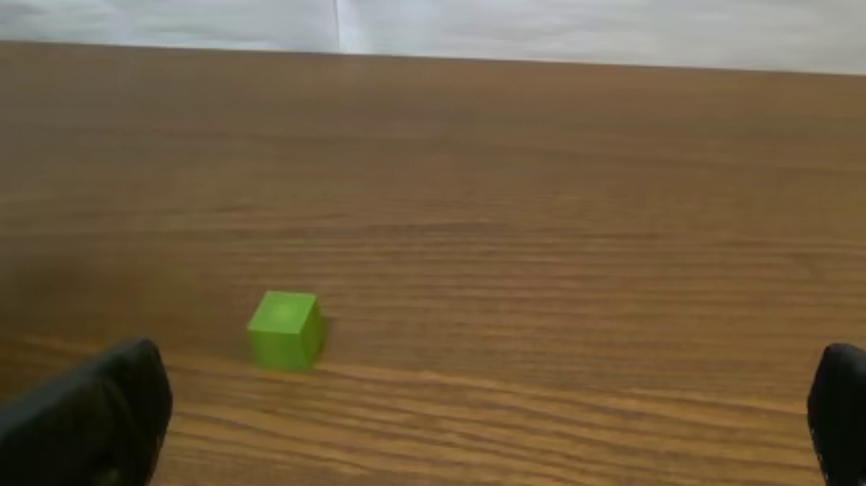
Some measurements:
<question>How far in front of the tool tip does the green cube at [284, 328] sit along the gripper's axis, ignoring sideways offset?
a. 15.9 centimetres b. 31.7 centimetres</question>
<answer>a</answer>
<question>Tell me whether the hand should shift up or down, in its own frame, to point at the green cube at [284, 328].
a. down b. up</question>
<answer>a</answer>
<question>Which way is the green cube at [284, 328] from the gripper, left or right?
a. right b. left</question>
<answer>b</answer>
